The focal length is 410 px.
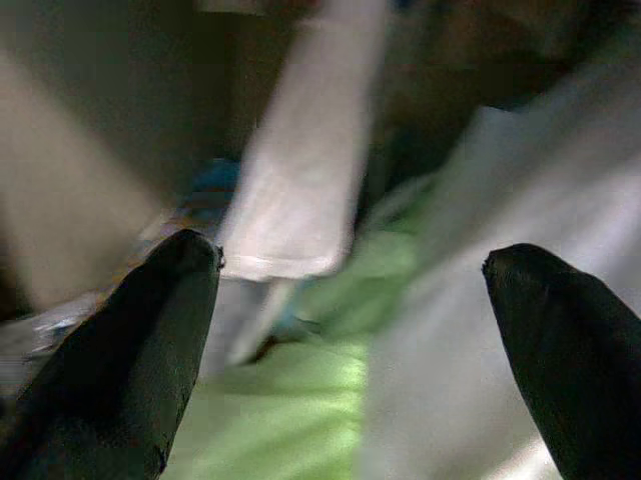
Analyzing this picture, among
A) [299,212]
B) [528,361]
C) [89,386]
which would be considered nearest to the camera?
[89,386]

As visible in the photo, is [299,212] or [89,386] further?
[299,212]

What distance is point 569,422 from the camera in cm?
7.0

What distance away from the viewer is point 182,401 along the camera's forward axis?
7.9 cm

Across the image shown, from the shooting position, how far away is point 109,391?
0.178 ft

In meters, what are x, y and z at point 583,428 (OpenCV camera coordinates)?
(0.043, 0.032, 0.067)

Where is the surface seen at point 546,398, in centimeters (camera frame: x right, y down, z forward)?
(4.3, 3.1, 7.7)

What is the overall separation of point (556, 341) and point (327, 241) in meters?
0.17

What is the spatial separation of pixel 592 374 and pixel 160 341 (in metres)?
0.07

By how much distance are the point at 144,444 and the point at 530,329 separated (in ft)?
0.24

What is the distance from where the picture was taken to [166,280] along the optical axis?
2.85 inches

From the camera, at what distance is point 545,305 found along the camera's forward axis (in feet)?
0.25

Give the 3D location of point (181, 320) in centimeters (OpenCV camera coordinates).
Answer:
(-2.6, 1.6, 7.4)

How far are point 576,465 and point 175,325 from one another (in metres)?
0.07

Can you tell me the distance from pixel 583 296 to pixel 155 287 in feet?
0.25

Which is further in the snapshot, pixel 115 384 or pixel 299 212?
pixel 299 212

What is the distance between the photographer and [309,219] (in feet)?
0.74

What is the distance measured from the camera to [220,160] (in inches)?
32.80

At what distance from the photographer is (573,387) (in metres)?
0.07

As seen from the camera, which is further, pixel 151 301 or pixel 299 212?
pixel 299 212

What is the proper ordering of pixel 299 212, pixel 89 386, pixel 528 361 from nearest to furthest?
pixel 89 386
pixel 528 361
pixel 299 212

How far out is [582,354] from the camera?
66 millimetres

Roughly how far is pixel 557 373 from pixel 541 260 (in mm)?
23
